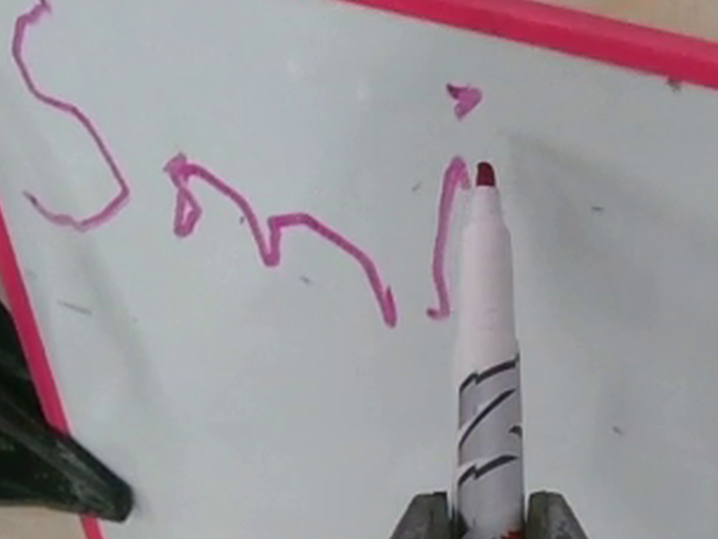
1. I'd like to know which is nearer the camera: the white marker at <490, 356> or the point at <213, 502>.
the white marker at <490, 356>
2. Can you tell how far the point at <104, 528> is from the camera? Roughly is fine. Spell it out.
thirty-three centimetres
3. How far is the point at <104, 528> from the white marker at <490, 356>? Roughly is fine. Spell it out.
twenty-two centimetres
